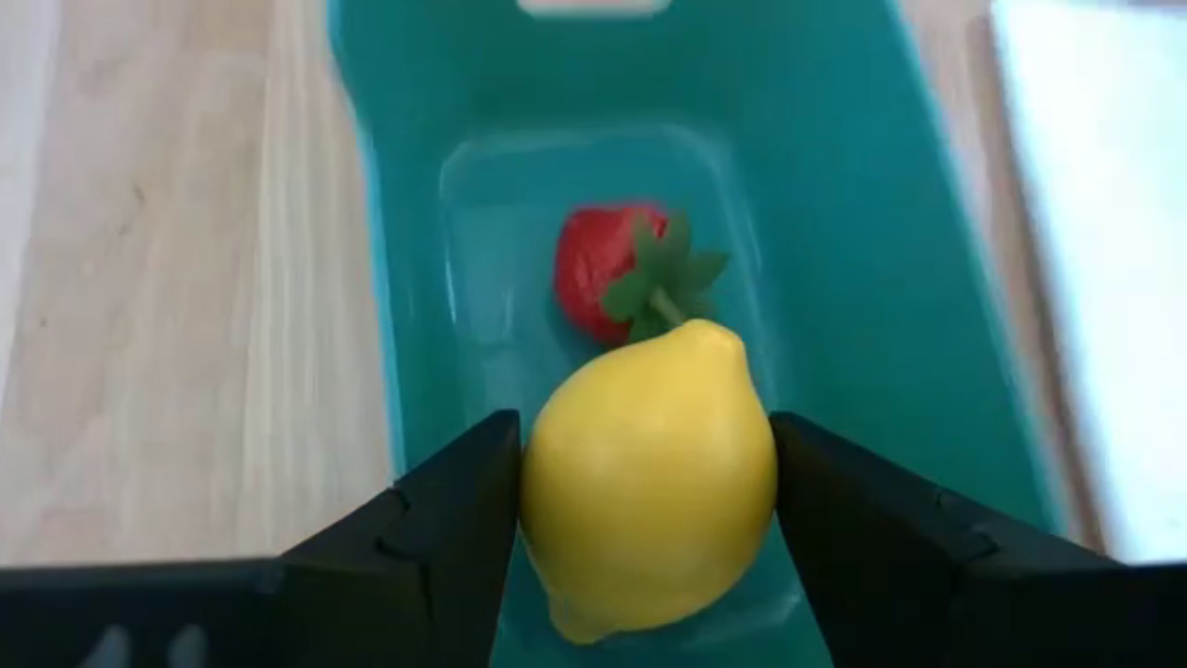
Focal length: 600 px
Q1. In a depth map coloured red for near and blue for far, would the yellow lemon be bluer than the red strawberry-like fruit located at (603, 271)?
A1. no

Q2. If the yellow lemon and the red strawberry-like fruit located at (603, 271) swapped places, would the yellow lemon look bigger to the camera afterward?
A2. no

